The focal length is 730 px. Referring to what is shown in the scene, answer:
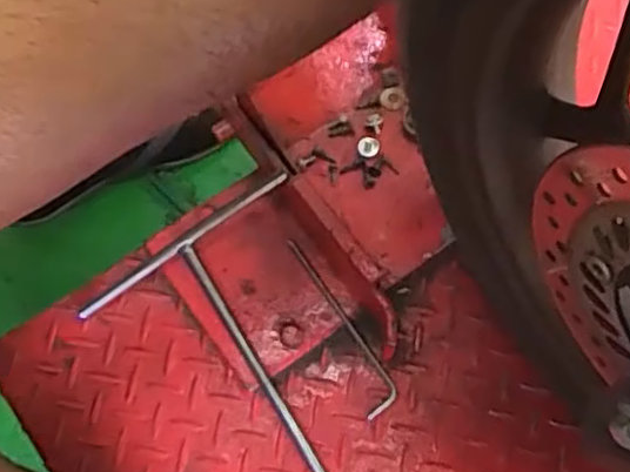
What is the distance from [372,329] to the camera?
567 millimetres

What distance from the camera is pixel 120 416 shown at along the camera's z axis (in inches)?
21.98

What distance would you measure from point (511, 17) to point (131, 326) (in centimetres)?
38.3

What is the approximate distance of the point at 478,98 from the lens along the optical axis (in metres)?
0.398

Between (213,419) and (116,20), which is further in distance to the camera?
(213,419)

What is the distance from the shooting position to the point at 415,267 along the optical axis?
1.892 ft

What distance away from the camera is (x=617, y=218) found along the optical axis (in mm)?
300

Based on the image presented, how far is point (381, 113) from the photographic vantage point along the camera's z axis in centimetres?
62.1

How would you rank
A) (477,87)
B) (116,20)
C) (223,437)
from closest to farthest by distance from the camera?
(116,20)
(477,87)
(223,437)

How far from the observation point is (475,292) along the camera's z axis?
1.902ft

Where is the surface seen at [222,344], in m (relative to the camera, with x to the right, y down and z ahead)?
(-0.069, 0.085, 0.574)

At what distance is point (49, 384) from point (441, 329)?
0.990 feet

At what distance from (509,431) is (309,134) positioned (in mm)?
291

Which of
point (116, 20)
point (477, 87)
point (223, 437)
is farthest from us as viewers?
point (223, 437)

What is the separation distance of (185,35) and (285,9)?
0.018 metres

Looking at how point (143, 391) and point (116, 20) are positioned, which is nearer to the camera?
point (116, 20)

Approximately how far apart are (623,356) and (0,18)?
0.338 m

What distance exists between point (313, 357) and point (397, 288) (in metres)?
0.087

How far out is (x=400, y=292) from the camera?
22.86 inches

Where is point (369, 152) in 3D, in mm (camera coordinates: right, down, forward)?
(47, -69, 610)

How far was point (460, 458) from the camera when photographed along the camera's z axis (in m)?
0.534

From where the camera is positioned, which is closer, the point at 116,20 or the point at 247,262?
the point at 116,20

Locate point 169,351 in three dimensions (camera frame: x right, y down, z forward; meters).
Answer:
(-0.110, 0.091, 0.577)
